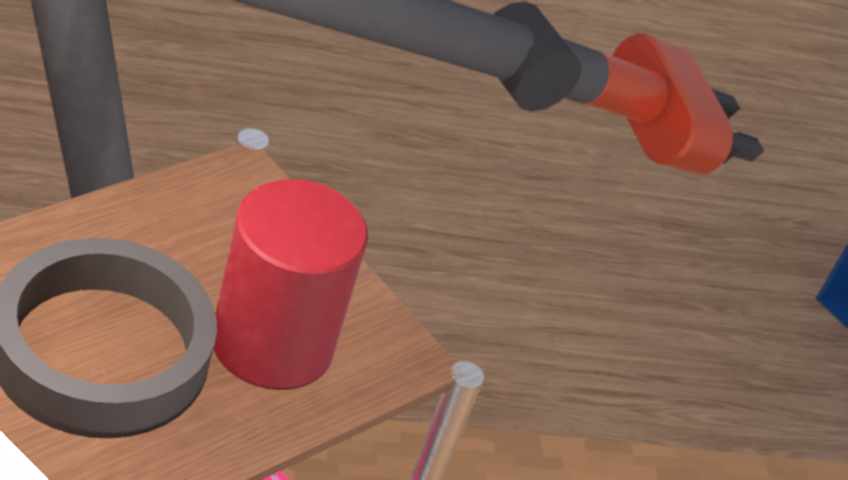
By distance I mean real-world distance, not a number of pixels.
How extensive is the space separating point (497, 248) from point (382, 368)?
194.7cm

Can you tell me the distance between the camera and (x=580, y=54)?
125.7 cm

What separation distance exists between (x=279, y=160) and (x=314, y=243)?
2047mm

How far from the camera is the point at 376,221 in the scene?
8.806 ft

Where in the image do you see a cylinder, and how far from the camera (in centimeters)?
[288, 283], 69.3 centimeters

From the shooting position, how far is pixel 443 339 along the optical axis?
8.309 ft

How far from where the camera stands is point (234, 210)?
2.680ft

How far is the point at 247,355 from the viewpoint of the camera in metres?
0.73

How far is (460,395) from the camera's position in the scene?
30.49 inches

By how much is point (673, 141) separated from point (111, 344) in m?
0.69

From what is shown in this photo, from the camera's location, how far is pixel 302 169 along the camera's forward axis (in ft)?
8.96

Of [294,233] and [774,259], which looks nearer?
[294,233]

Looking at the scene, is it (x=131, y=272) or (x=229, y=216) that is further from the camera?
(x=229, y=216)

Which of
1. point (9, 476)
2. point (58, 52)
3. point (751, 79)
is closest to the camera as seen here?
point (9, 476)

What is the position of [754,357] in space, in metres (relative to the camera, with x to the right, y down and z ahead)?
(0.533, 0.190, 2.668)

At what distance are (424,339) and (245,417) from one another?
0.338ft

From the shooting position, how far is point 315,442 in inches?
28.58

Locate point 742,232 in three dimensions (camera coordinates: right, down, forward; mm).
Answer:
(555, -13, 2886)
